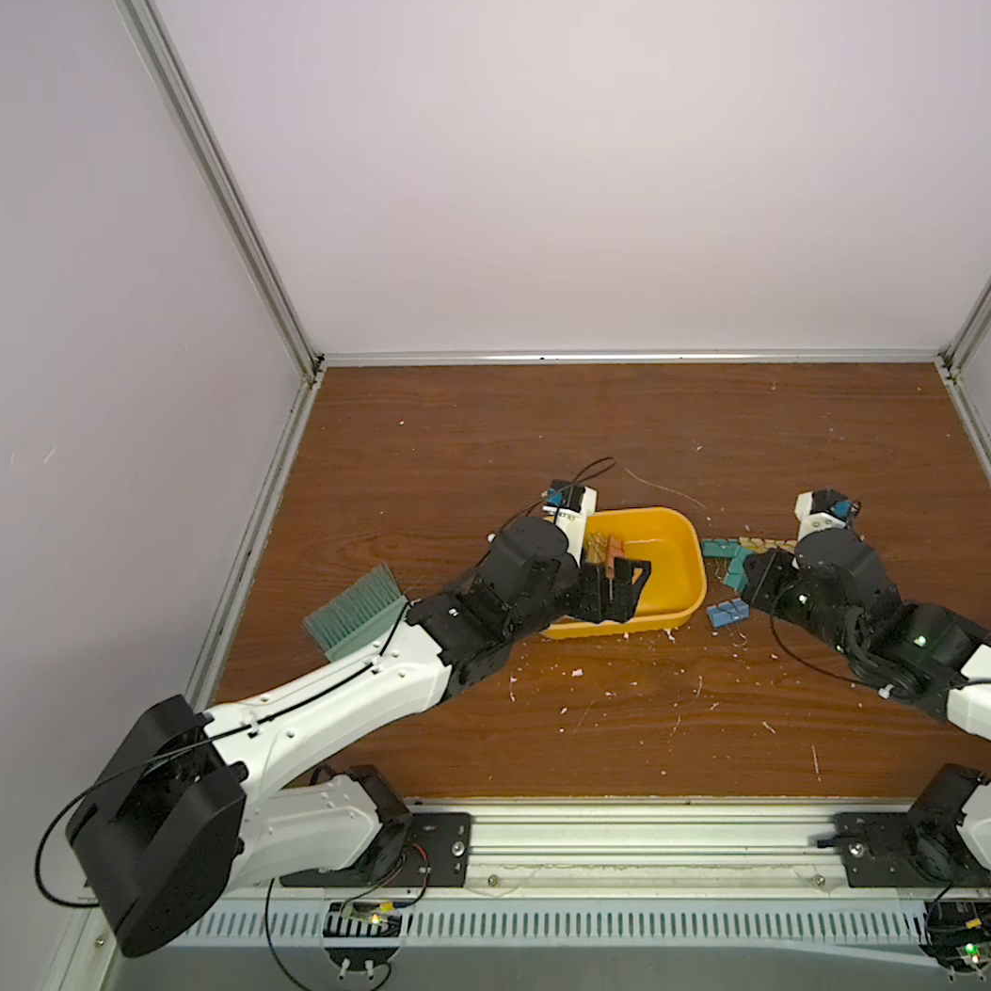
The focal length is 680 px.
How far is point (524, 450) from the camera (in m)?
1.12
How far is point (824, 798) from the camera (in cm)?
78.0
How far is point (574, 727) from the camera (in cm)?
83.3
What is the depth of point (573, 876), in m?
0.74
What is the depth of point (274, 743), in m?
0.45
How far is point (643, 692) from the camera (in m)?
0.86
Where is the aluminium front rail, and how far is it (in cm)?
(651, 849), 75.9 cm
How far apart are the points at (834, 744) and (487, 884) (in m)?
0.43
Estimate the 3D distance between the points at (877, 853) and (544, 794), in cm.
36.9
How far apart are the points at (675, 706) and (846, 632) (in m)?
0.34
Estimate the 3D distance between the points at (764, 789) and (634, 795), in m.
0.15
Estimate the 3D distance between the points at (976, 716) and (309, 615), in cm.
78.8
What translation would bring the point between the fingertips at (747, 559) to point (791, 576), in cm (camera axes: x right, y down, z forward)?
2.2, -0.4, -10.5
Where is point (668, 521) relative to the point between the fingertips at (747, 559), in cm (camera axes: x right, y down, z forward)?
-8.0, -2.6, 12.8
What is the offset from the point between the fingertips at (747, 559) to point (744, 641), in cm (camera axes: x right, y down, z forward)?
1.7, 12.6, 9.0
